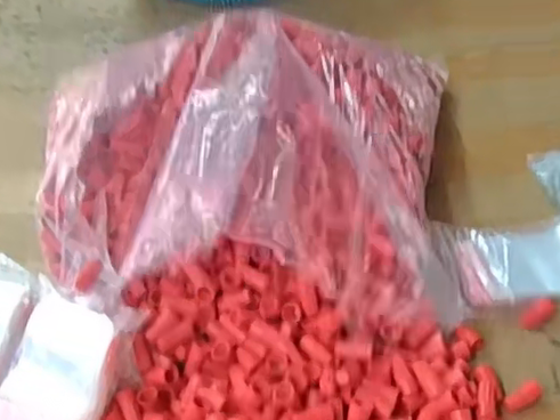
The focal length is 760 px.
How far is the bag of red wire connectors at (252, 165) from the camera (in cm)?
51.7
